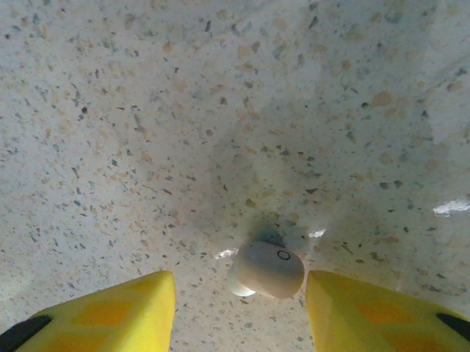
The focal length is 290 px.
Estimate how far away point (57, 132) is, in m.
0.107
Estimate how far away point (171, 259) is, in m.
0.115
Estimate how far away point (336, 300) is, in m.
0.069
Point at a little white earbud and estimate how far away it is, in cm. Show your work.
Position in the image: (266, 269)
Edge pixels: (264, 295), (267, 243)
Span in pixels = sqrt((267 - 264)^2 + (295 - 243)^2) = 52 px
Physical span ≈ 1.5 cm
Depth = focal length * physical span / span in pixels = 290 * 1.5 / 52 = 8.4 cm
